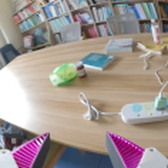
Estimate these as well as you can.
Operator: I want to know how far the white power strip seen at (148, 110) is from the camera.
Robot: About 39.6 cm from the camera.
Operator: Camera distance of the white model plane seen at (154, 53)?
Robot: Roughly 75.3 cm.
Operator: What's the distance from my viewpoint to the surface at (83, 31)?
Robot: The depth is 234.9 cm.
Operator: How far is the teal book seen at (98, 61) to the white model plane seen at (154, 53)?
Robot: Best guess: 40.8 cm.
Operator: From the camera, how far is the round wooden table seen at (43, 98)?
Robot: The round wooden table seen at (43, 98) sits about 71.7 cm away.
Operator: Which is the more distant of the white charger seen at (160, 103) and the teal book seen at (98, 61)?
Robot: The teal book is deeper.
